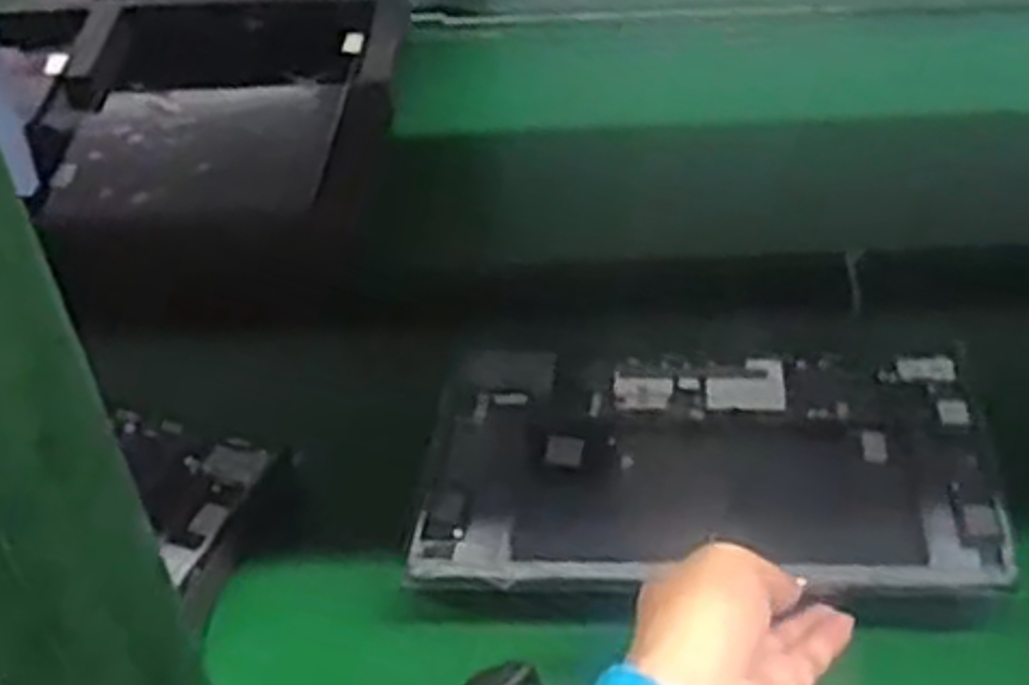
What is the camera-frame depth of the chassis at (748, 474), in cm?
60.0
